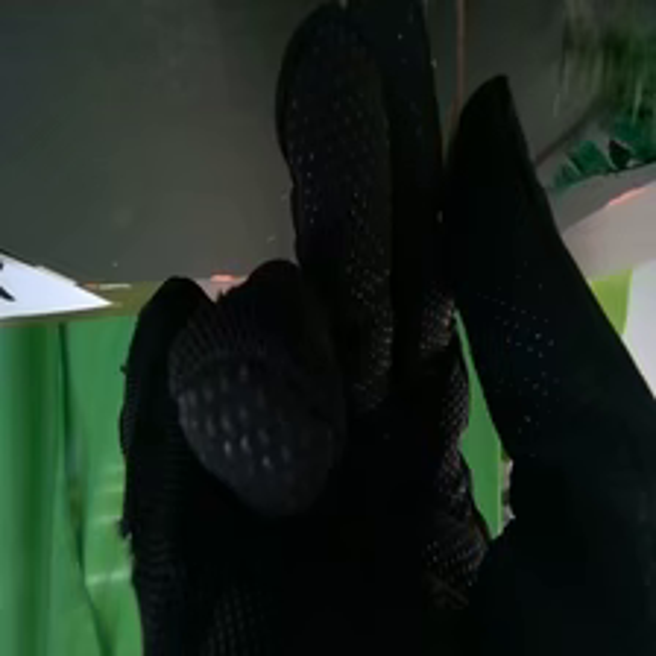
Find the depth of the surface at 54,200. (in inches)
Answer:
The estimated depth of the surface at 54,200 from the camera is 6.7 inches.
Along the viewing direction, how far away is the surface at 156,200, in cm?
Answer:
From the lens, the surface at 156,200 is about 17.8 centimeters away.
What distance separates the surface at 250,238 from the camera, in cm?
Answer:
The surface at 250,238 appears at a camera distance of 23.4 centimeters.
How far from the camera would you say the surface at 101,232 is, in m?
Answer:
The distance from the camera to the surface at 101,232 is 0.206 meters.
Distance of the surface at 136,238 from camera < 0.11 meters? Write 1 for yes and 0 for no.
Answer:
0
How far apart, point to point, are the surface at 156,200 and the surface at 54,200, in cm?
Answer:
The 3D distance between the surface at 156,200 and the surface at 54,200 comes to 5.1 centimeters.
